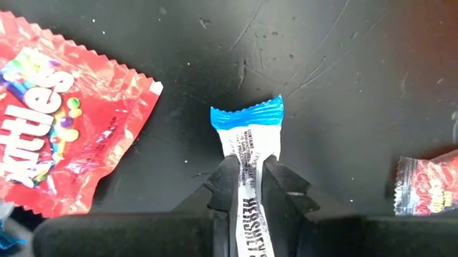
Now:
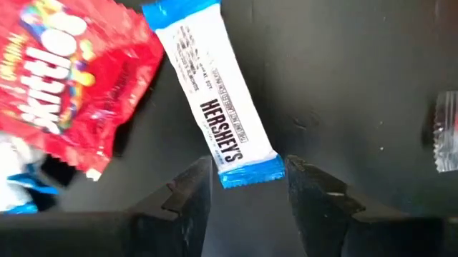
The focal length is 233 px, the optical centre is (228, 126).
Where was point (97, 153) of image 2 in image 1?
[75, 203]
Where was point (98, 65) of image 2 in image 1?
[83, 120]
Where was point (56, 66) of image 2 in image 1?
[37, 123]
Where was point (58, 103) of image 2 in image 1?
[35, 159]
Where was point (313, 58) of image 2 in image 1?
[297, 121]
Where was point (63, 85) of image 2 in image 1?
[42, 141]
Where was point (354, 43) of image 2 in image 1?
[334, 110]
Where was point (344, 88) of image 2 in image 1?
[323, 148]
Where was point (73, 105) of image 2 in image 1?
[51, 159]
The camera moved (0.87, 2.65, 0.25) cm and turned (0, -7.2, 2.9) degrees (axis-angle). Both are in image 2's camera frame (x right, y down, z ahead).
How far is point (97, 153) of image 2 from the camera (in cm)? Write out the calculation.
Same point in image 1: (75, 203)
Lens distortion: small
Corrected for the turn = (75, 203) rotated by (0, 7.2, -2.9) degrees = (118, 204)
Parallax in y = 204 − 153 = 51 px
Pixels from centre = 204 − 126 = 78 px
Depth = (focal length × move down − pixels from centre × move ahead) ÷ parallax = (233 × 2.65 − 78 × 0.25) ÷ 51 = (617.45 − 19.5) ÷ 51 = 597.95 ÷ 51 = 11.7 cm
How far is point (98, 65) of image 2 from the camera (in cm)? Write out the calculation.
Same point in image 1: (83, 120)
Lens distortion: small
Corrected for the turn = (83, 120) rotated by (0, 7.2, -2.9) degrees = (121, 127)
Parallax in y = 127 − 65 = 62 px
Pixels from centre = 127 − 126 = 1 px
Depth = (focal length × move down − pixels from centre × move ahead) ÷ parallax = (233 × 2.65 − 1 × 0.25) ÷ 62 = (617.45 − 0.25) ÷ 62 = 617.2 ÷ 62 = 10.0 cm
